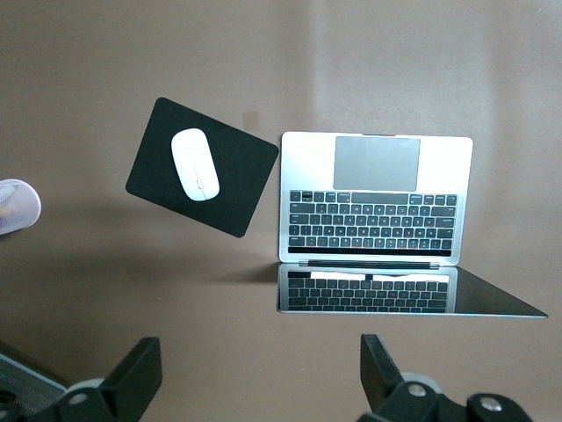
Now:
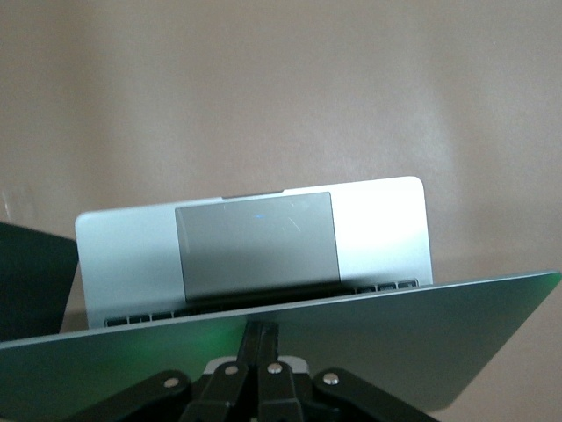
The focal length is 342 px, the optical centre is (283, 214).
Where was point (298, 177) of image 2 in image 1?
[403, 128]
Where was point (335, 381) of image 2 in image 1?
on the gripper
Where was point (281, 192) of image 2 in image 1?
[394, 136]
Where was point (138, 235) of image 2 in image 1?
[313, 148]
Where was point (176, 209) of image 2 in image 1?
[336, 137]
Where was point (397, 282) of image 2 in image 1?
[446, 195]
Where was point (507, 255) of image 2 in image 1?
[511, 190]
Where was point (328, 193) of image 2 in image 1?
[419, 140]
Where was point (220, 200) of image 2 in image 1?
[361, 135]
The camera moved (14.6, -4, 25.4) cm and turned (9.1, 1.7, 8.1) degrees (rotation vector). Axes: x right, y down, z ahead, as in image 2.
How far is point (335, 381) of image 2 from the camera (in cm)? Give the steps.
In image 1: it moves with the camera, so can't triangulate
Depth by eye ≈ 10.7 cm
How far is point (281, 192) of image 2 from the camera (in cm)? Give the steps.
In image 1: (394, 136)
Lens distortion: small
With the camera's turn undone = (394, 136) rotated by (-9.1, -1.7, -8.1) degrees = (372, 178)
Shift in x = 372 − 281 = 91 px
Pixels from centre = 372 − 283 = 89 px
Depth = (focal length × move right − pixels from centre × move ahead) ÷ shift = (342 × 14.6 − 89 × 25.4) ÷ 91 = (4993.2 − 2260.6) ÷ 91 = 2732.6 ÷ 91 = 30.0 cm
